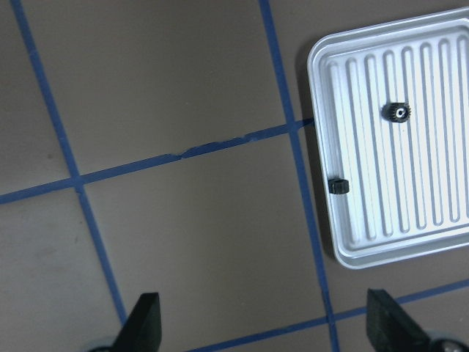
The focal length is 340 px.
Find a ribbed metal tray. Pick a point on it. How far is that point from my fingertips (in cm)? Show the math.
Where the fingertips would meet: pixel (261, 298), depth ≈ 16.0 cm
Ribbed metal tray: pixel (404, 207), depth ≈ 39.5 cm
Ahead = object depth - fingertip depth = 39.5 - 16.0 = 23.5 cm
Right of the fingertips ≈ 18.4 cm
Down from the fingertips ≈ -2.2 cm
Total distance = √(ahead² + right² + down²) = √(23.5² + 18.4² + (-2.2)²) = 29.9 cm
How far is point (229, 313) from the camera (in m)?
0.415
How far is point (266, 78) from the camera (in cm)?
36.1
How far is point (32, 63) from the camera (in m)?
0.347
